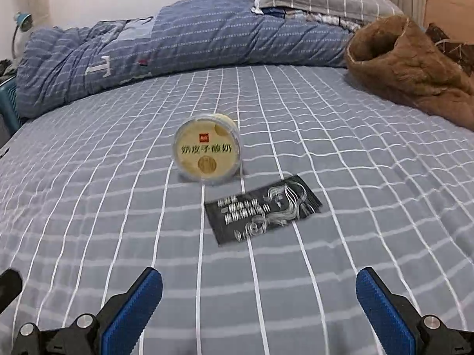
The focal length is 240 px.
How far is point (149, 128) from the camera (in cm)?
43.4
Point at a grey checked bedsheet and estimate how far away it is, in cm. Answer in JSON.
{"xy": [393, 192], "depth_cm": 27.8}
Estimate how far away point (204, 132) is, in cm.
25.7
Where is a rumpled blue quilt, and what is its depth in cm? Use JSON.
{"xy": [177, 44], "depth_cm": 65.3}
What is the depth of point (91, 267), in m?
0.207
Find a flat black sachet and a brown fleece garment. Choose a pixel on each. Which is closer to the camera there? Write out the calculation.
Flat black sachet: at (262, 214), depth ≈ 25.5 cm
Brown fleece garment: at (416, 67), depth ≈ 42.4 cm
Depths: 25.5 < 42.4
Answer: flat black sachet
